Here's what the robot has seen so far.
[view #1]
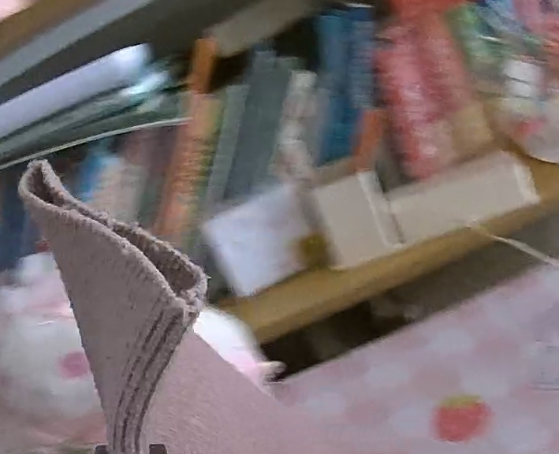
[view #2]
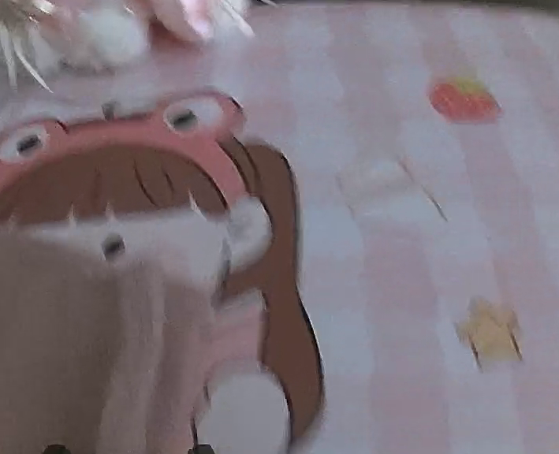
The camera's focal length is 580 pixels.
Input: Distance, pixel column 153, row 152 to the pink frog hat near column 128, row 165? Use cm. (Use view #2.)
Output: 1.4cm
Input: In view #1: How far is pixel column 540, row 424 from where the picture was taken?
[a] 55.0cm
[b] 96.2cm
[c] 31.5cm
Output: c
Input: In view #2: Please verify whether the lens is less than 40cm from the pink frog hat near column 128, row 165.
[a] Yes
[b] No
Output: a
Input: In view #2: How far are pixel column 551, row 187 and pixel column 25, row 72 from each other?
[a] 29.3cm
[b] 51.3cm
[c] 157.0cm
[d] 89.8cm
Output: a
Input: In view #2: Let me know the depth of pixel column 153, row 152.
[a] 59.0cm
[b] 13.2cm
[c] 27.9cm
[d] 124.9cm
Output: c
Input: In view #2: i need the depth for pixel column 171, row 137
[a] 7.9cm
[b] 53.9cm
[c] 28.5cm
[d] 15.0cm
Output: c
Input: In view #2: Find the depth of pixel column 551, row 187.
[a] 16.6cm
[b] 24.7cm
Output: b
